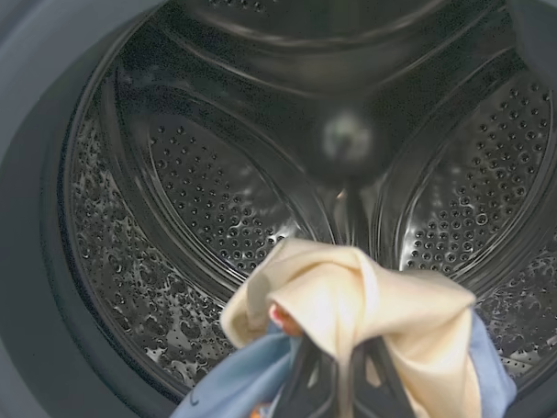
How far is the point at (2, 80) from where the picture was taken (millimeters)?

147

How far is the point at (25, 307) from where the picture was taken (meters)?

0.211

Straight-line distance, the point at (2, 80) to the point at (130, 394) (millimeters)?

182

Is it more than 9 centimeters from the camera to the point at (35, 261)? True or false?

True.

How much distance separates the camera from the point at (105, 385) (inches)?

9.8

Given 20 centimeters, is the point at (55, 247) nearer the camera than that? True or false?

False.

